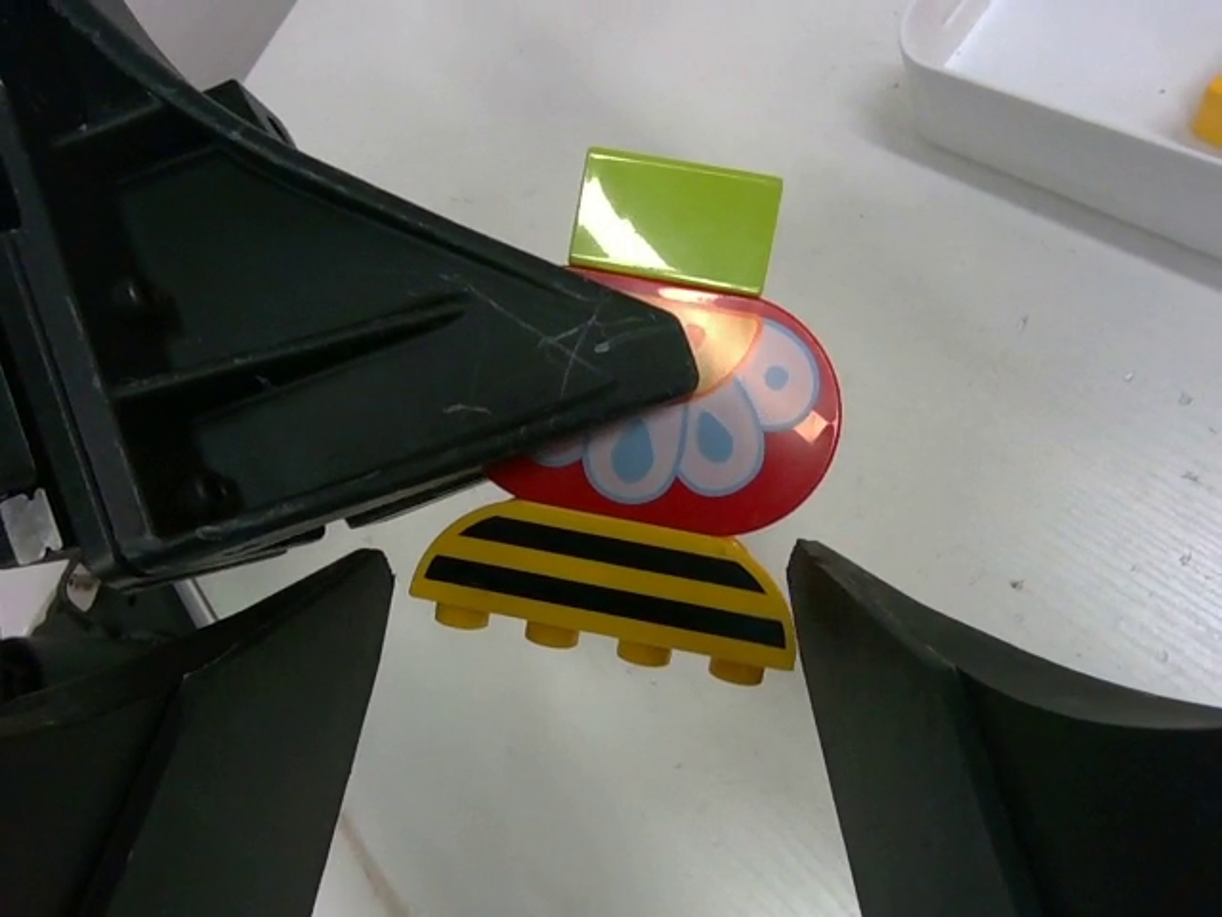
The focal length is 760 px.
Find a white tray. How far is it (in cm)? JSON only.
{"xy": [1075, 65], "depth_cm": 21.8}
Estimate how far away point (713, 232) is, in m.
0.118
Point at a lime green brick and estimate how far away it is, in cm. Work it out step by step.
Location: (676, 220)
Opposite edges: (579, 205), (773, 237)
Size in pixels = sqrt((773 - 579)^2 + (237 - 205)^2) = 197 px
Actual size: about 3.1 cm
Depth = focal length * actual size / size in pixels = 760 * 3.1 / 197 = 12.0 cm
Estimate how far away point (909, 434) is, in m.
0.219
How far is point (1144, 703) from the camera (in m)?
0.071
